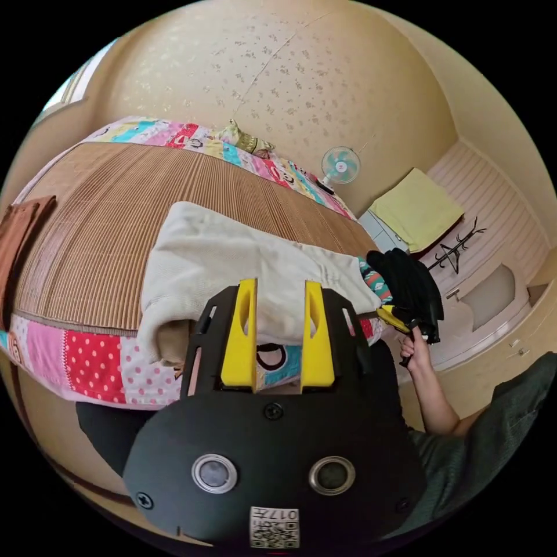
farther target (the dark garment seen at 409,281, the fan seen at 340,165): the fan
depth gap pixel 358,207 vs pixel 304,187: 1.1 meters
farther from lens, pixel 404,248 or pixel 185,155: pixel 404,248
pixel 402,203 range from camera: 1.8 meters
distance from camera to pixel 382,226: 2.1 meters
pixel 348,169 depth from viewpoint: 1.4 meters
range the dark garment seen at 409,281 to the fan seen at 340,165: 1.4 meters
